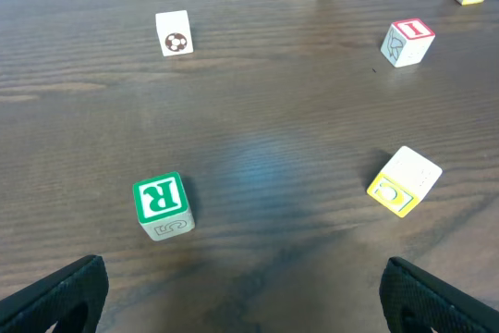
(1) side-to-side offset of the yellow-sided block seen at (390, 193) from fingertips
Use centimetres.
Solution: 10.0 centimetres right
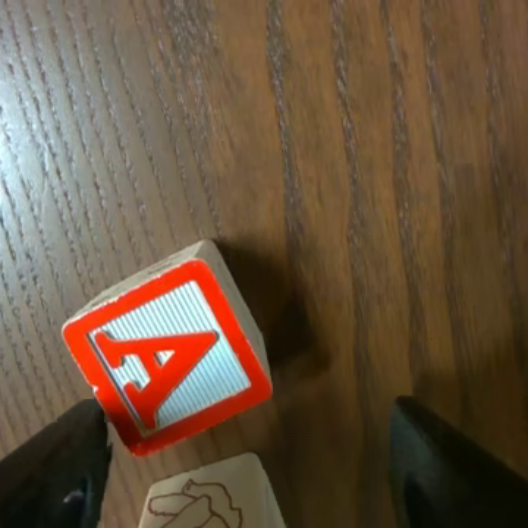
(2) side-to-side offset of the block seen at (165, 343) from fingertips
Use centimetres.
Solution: 1.3 centimetres left
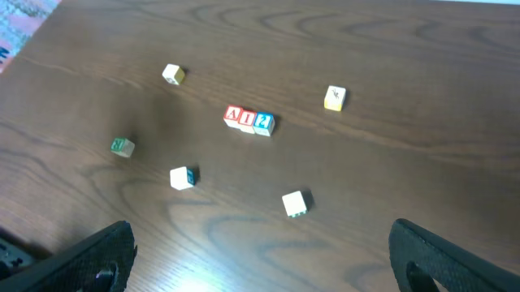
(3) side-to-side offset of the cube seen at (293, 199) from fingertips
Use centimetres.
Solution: 5.4 centimetres right
